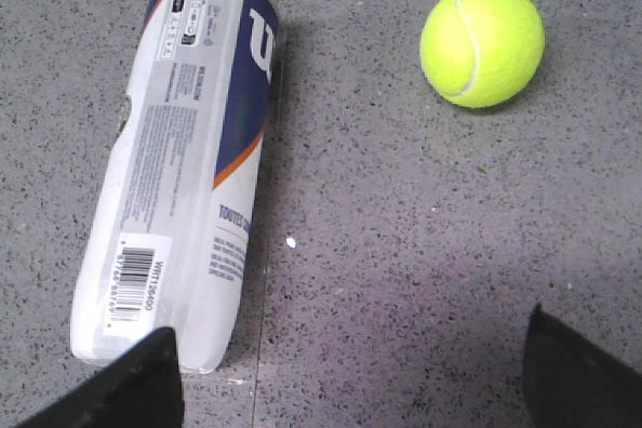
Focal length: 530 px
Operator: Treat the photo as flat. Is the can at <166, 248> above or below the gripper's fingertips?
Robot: above
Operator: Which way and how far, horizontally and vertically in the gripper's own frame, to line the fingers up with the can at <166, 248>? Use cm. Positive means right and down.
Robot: [-8.1, 2.6]
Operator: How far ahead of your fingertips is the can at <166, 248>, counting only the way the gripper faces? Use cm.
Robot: 11.7
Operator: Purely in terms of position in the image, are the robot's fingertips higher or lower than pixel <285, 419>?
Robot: higher
